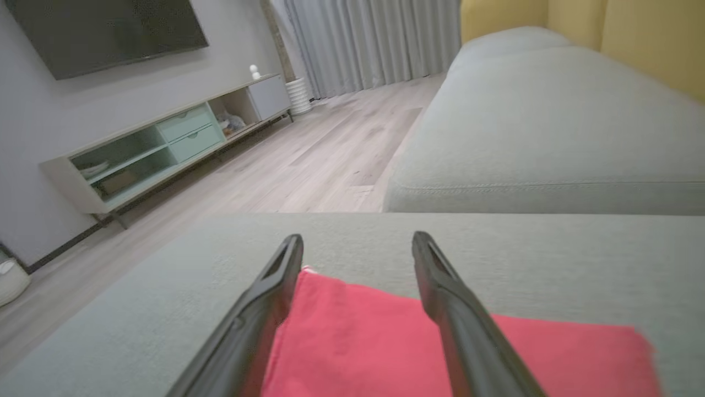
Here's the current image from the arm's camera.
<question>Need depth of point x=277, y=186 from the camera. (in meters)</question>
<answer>1.55 meters</answer>
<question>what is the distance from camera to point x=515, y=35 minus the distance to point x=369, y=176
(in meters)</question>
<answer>0.23 meters</answer>
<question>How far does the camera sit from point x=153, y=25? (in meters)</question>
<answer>1.90 meters</answer>
